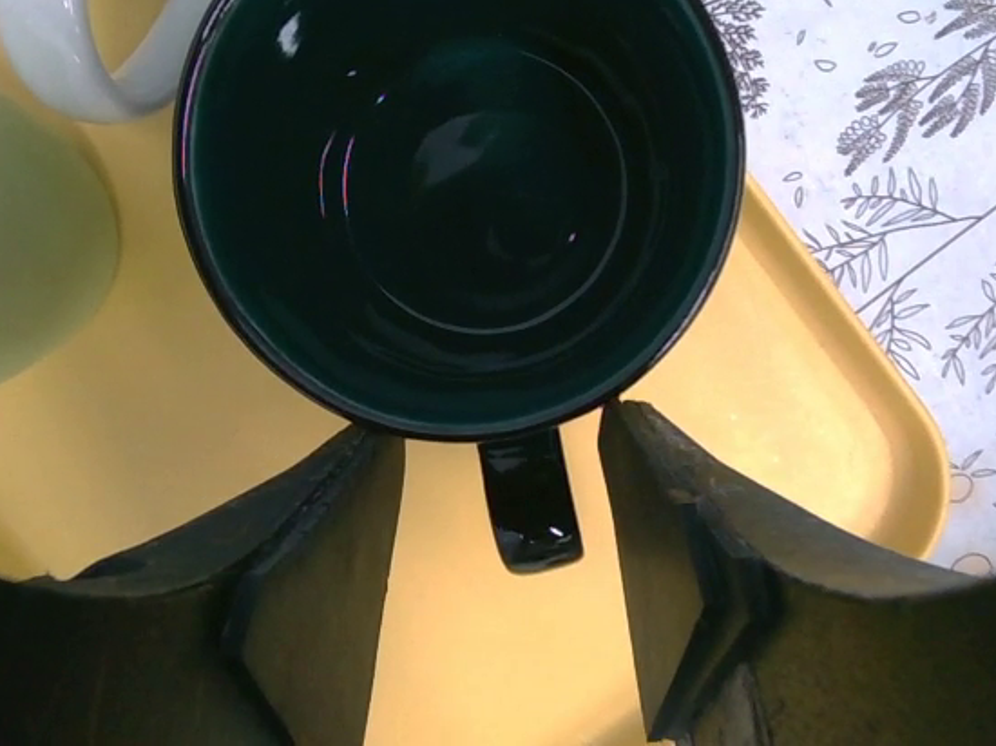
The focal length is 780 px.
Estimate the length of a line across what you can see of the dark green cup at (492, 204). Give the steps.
True span ≈ 8.3 cm
Edges: (191, 57), (697, 305)
Apparent span = √((697 - 191)² + (305 - 57)²) = 564 px
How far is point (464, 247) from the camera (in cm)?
15.6
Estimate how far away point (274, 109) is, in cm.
12.7
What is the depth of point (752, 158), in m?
0.205
